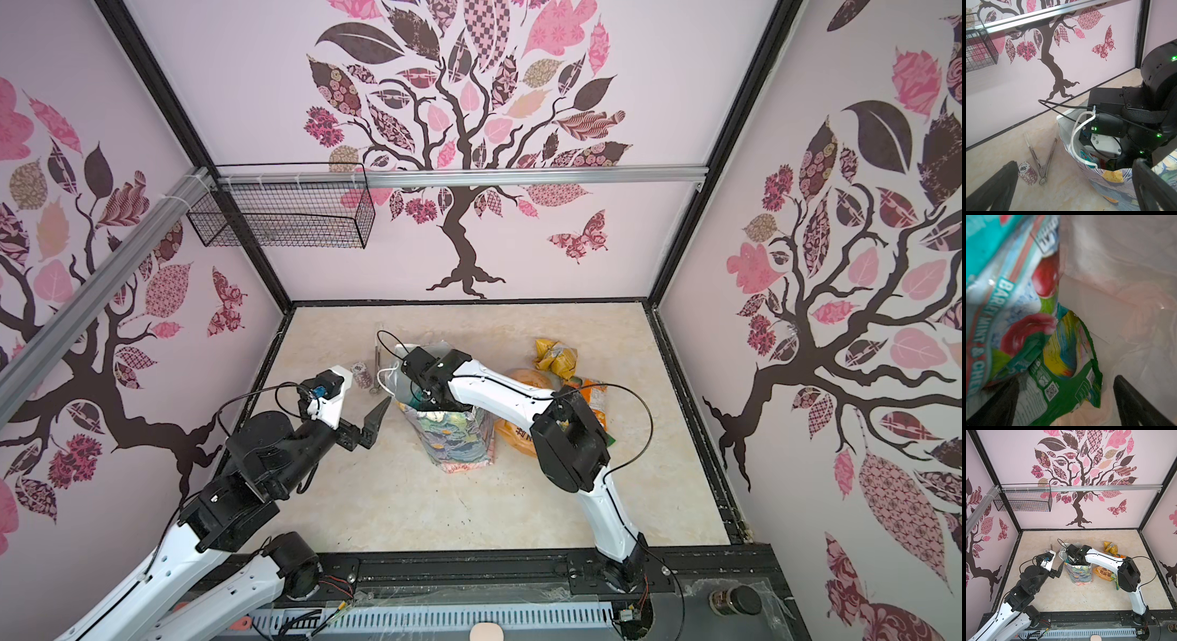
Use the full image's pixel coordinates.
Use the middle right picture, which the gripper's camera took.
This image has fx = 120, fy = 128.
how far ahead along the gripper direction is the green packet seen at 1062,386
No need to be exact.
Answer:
0.01 m.
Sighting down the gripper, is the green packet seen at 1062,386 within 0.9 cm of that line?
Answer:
No.
